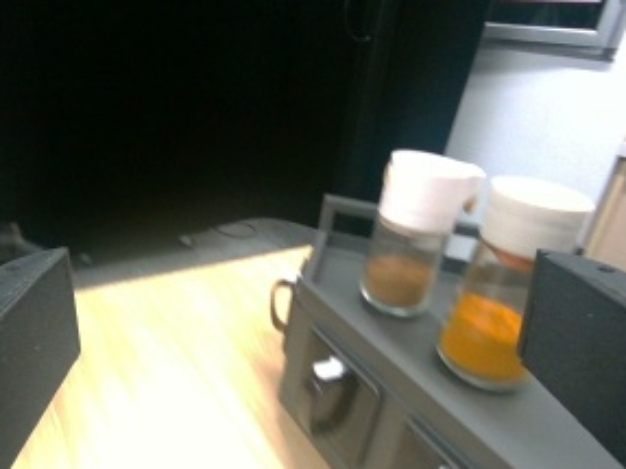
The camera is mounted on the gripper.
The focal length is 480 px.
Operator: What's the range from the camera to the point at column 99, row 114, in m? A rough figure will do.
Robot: 1.4 metres
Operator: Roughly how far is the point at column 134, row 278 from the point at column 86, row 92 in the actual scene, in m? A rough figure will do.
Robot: 0.6 metres
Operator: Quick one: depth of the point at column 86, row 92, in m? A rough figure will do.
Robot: 1.3 metres
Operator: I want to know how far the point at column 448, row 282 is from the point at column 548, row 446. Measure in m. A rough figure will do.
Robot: 0.2 metres
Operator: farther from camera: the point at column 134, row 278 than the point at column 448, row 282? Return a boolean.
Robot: true
